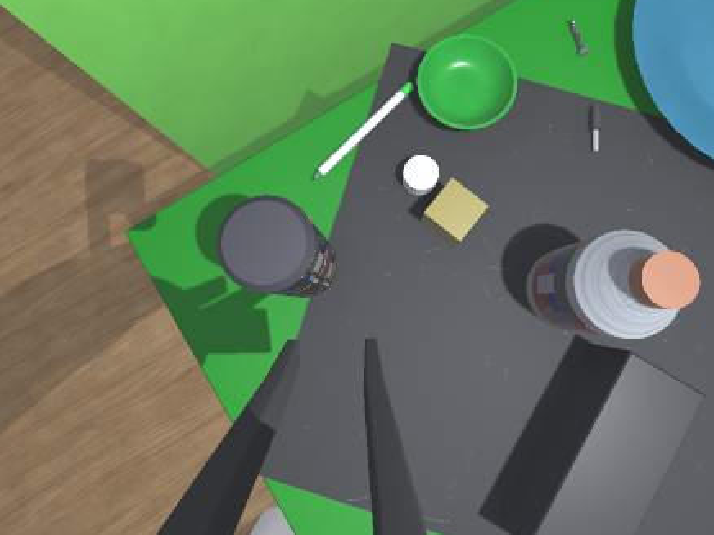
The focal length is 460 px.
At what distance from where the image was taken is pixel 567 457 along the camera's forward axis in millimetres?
304

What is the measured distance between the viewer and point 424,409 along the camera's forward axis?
1.198 feet

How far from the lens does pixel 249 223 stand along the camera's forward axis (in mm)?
247

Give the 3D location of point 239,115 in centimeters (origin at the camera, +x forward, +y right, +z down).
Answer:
(86.6, -21.7, -29.0)

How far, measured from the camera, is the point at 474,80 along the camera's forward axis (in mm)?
380

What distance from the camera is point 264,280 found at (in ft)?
0.802

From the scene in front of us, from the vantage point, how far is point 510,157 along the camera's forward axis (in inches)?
14.85

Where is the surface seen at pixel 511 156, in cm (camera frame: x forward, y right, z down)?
(37.7, 13.0, -9.5)

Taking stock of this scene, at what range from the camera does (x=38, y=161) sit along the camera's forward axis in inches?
48.55

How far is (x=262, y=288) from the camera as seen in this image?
24.6 cm
